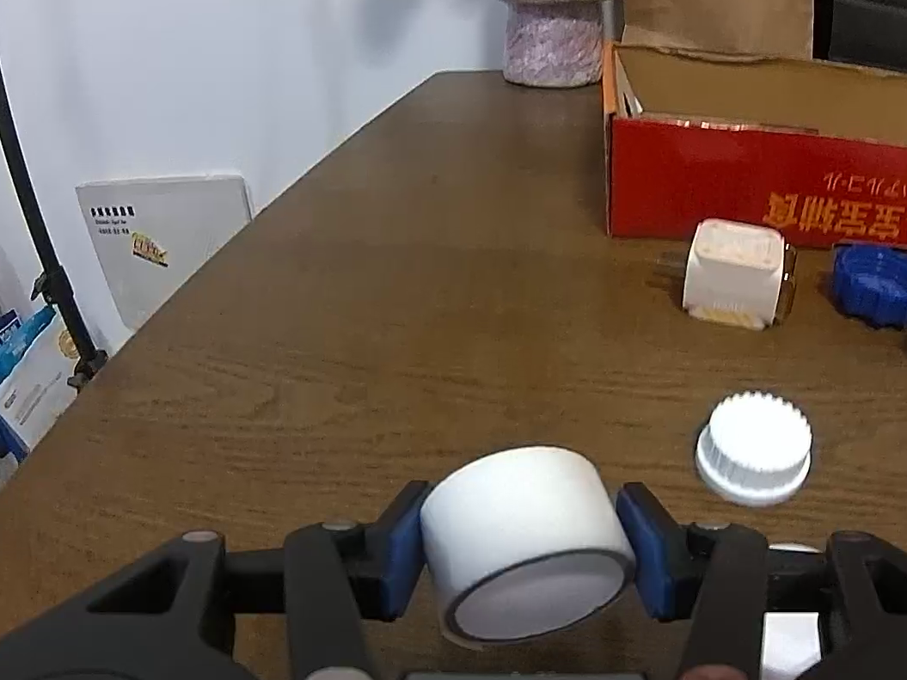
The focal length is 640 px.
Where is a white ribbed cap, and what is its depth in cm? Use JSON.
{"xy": [754, 450], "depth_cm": 20.2}
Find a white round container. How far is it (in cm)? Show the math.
Position in the image: (516, 523)
Opposite edges: (429, 571), (617, 515)
Apparent size = √((617 − 429)² + (571 − 515)²) = 196 px
True size ≈ 3.8 cm
Depth = focal length × true size ÷ apparent size = 640 × 3.8 ÷ 196 = 12.4 cm
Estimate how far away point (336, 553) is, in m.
0.092
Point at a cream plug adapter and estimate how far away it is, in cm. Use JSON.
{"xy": [735, 278], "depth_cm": 27.2}
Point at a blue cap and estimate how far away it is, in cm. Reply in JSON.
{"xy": [881, 286], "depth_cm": 27.7}
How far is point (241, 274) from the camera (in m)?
0.341
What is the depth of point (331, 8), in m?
0.730
